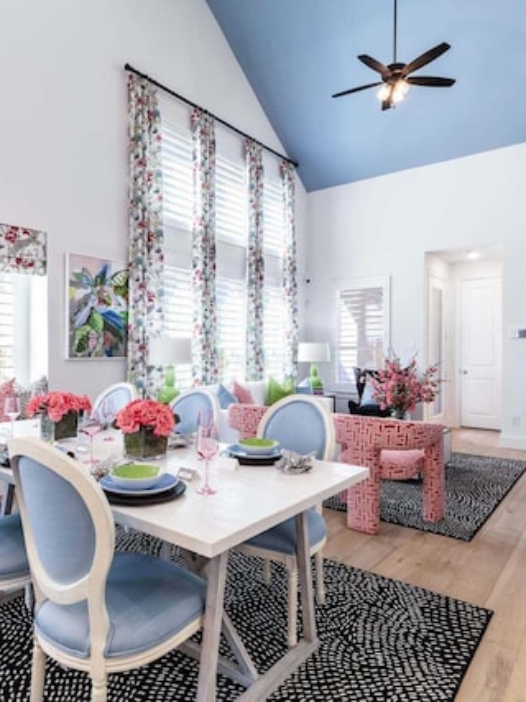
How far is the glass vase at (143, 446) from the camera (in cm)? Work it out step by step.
Edge pixels: (123, 443), (168, 443)
Real span ≈ 18.4 cm
Apparent span = 168 - 123 = 45 px
Focal length ≈ 490 px
Distance = focal length · real span / apparent span = 490 · 18.4 / 45 = 200.4 cm
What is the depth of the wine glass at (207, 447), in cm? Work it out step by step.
Edge pixels: (207, 410), (207, 495)
Real span ≈ 28.9 cm
Apparent span = 495 - 410 = 85 px
Distance = focal length · real span / apparent span = 490 · 28.9 / 85 = 166.6 cm
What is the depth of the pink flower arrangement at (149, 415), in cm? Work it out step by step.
Edge pixels: (116, 415), (176, 419)
Real span ≈ 23.7 cm
Apparent span = √((176 - 116)² + (419 - 415)²) = 60 px
Distance = focal length · real span / apparent span = 490 · 23.7 / 60 = 193.6 cm
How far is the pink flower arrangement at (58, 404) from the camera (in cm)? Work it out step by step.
Edge pixels: (26, 413), (89, 399)
Real span ≈ 30.5 cm
Apparent span = √((89 - 26)² + (413 - 399)²) = 65 px
Distance = focal length · real span / apparent span = 490 · 30.5 / 65 = 229.9 cm
